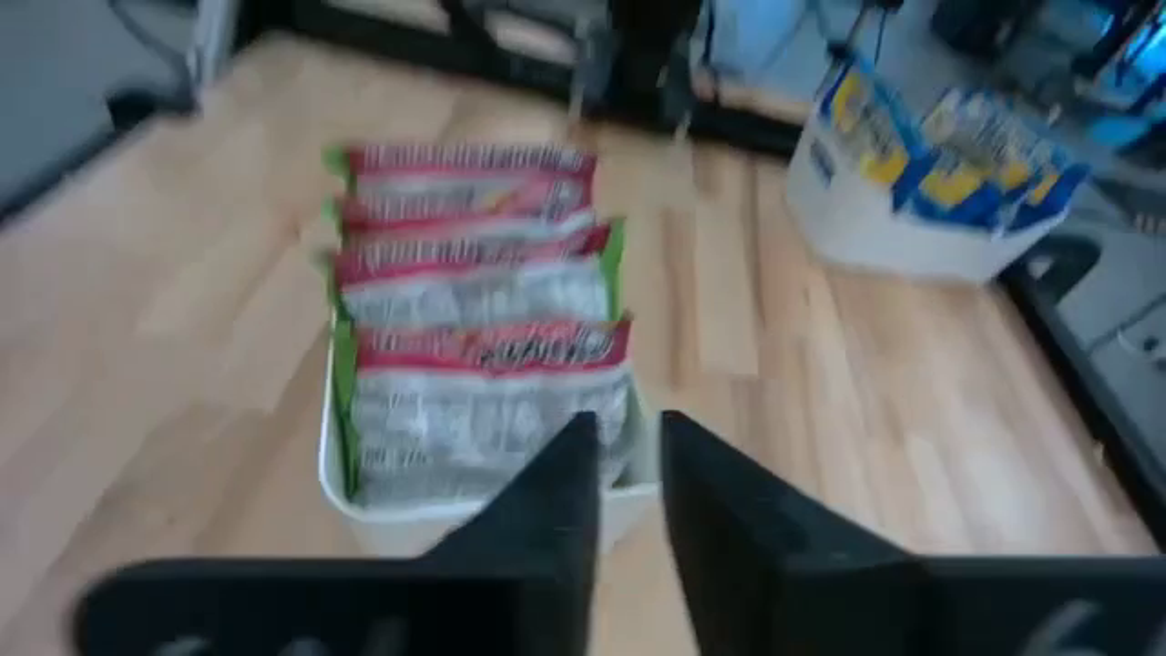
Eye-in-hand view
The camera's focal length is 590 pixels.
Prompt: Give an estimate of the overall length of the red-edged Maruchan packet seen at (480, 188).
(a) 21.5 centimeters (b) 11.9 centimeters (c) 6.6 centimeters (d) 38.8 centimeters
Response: b

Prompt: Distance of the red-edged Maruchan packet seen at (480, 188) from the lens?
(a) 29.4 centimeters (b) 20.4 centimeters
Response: a

